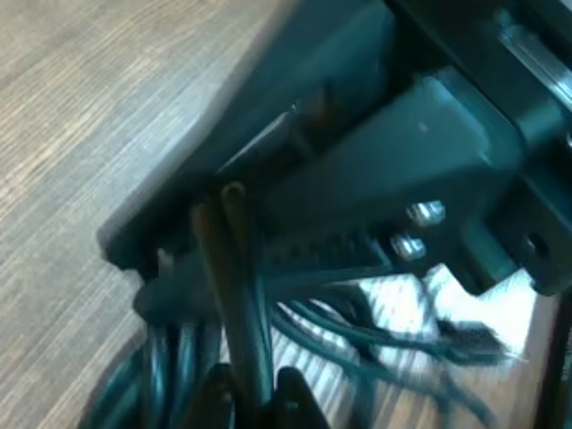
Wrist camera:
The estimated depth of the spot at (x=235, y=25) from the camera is 43.4cm.
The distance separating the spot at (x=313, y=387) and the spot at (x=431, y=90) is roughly 27.2cm.
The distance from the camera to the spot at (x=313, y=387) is 35.6cm.
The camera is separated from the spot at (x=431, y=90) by 11.3cm.
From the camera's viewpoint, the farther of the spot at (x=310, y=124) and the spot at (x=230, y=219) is the spot at (x=310, y=124).
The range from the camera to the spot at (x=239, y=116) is 12.4cm.
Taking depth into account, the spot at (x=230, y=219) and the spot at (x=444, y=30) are 5.6cm apart.
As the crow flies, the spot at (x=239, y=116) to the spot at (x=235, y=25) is 33.3cm.
